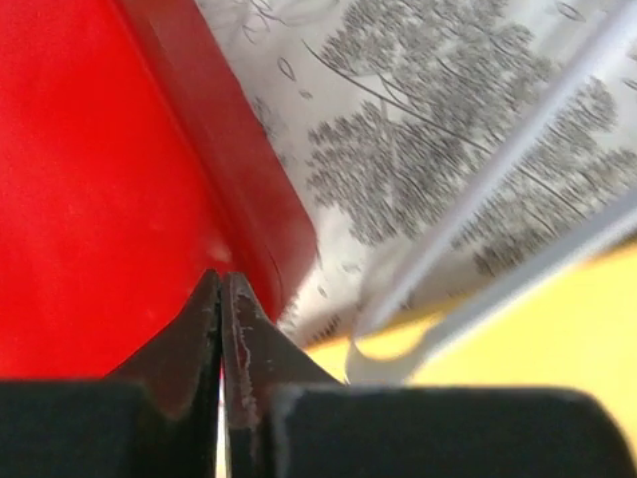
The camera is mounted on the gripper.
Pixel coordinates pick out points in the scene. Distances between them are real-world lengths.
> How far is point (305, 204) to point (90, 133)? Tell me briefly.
Straight-line distance, point (305, 204) to point (90, 133): 8.7 cm.
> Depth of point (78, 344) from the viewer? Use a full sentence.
The estimated depth of point (78, 344) from the camera is 16.7 cm.
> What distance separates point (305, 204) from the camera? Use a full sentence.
In this image, the depth of point (305, 204) is roughly 21.4 cm.
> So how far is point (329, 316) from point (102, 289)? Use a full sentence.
The vector from point (329, 316) to point (102, 289) has a length of 9.2 cm.
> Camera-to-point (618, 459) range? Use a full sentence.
The estimated depth of point (618, 459) from the camera is 3.5 cm.
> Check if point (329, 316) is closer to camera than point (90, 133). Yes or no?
No.
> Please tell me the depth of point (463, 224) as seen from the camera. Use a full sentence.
From the viewpoint of this photo, point (463, 224) is 20.6 cm away.
